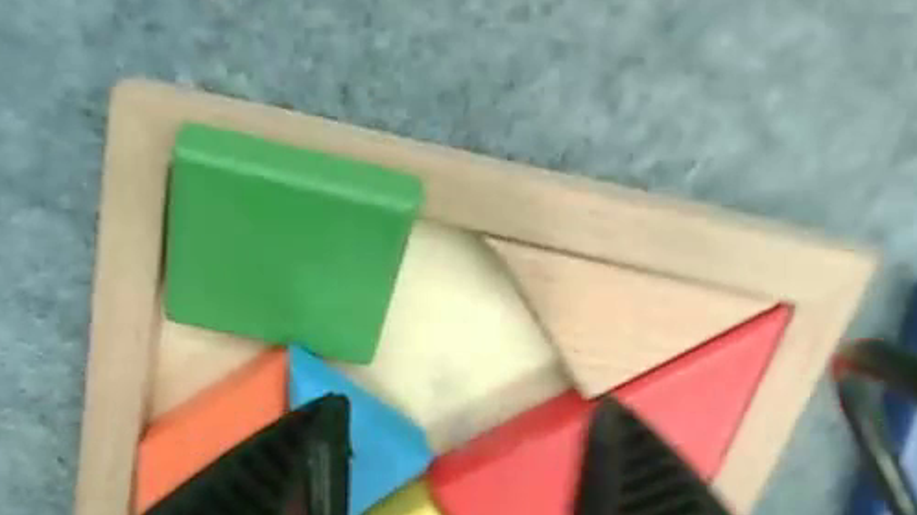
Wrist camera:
Would the green square seen at (285, 237) make it through a 6 centimetres-wide passage?
=> yep
distance the blue triangle seen at (392, 453) and the square wooden tray seen at (572, 235)
(in cm) Number only.
=> 4.9
